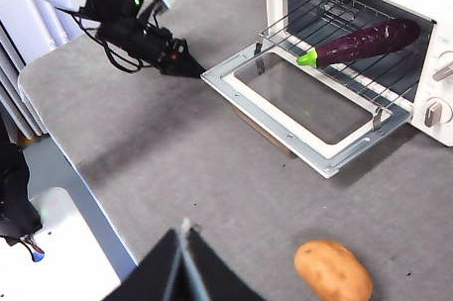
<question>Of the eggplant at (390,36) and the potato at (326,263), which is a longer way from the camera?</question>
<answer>the eggplant</answer>
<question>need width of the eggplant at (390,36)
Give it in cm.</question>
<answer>3.8 centimeters</answer>
